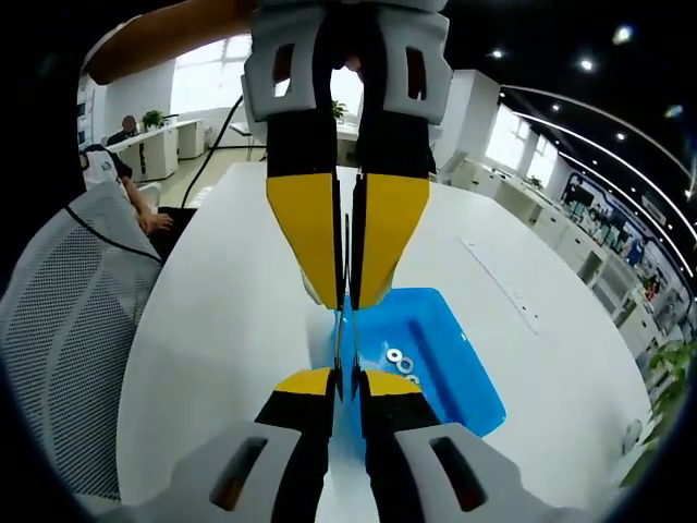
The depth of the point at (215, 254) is 11.8 in.
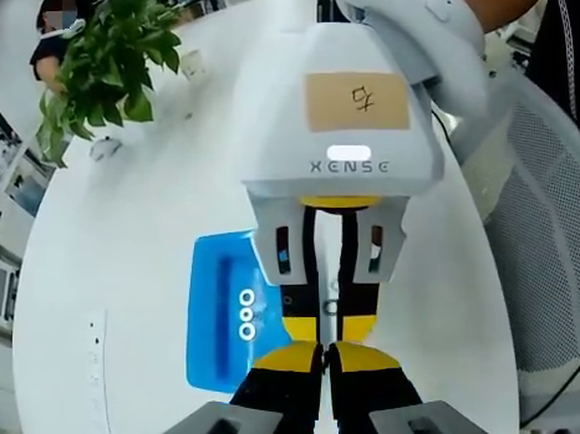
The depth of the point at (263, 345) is 10.4 in.
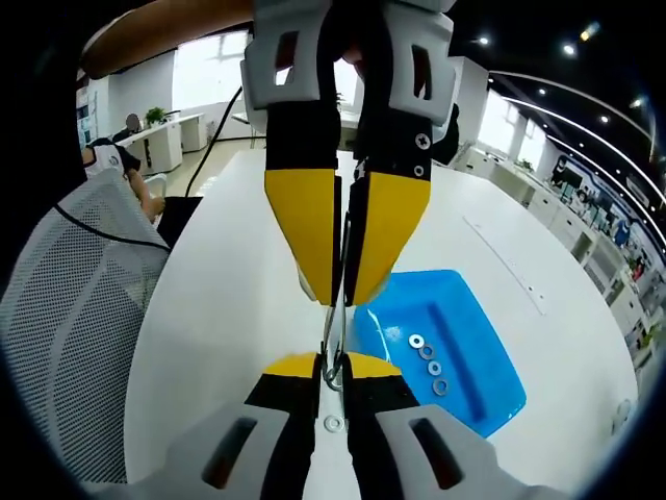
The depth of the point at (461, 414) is 5.5 in.
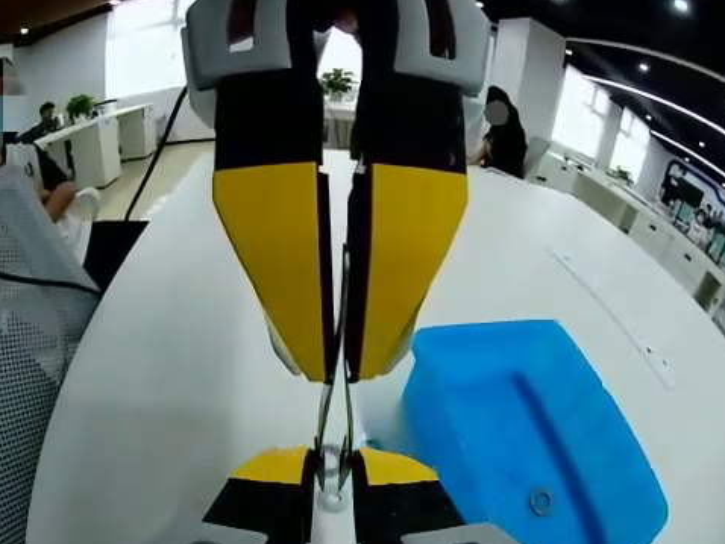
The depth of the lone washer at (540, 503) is 5.1 in.
